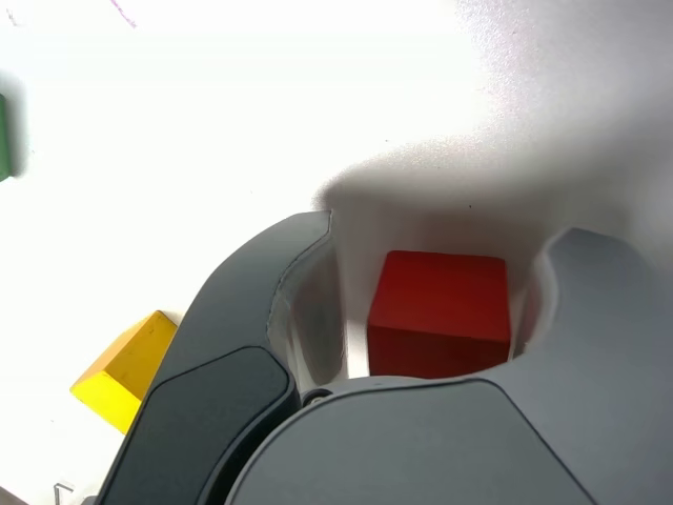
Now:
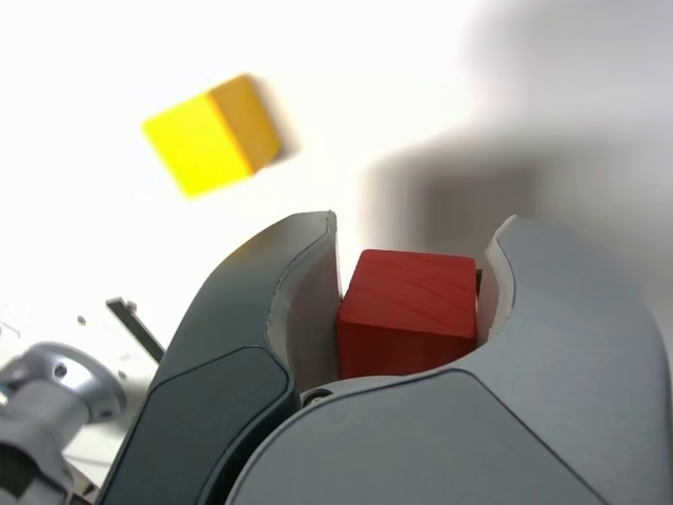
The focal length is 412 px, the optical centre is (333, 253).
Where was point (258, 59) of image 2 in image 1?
[164, 299]
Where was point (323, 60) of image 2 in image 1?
hidden
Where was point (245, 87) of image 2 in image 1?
[159, 327]
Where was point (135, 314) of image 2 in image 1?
hidden
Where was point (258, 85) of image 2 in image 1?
[173, 318]
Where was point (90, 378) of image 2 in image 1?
out of view
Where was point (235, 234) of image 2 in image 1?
hidden
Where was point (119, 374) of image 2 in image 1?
out of view
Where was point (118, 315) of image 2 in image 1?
hidden
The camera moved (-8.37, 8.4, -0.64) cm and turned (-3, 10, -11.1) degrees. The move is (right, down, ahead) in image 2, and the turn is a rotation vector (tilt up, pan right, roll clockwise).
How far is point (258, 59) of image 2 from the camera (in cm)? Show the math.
In image 1: (164, 299)
Lens distortion: small
With the camera's turn undone = (164, 299) rotated by (3, -10, 11.1) degrees = (69, 237)
Parallax in x = 69 - 258 = -189 px
Pixels from centre = 69 - 333 = -264 px
Depth = (focal length × move right - pixels from centre × move ahead) / parallax = (412 × (-8.37) - (-264) × (-0.64)) / (-189) = (-3448.44 - 168.96) / (-189) = -3617.4 / (-189) = 19.1 cm
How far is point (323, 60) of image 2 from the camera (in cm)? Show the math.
In image 1: hidden, so can't triangulate
Depth by eye ≈ 18.5 cm
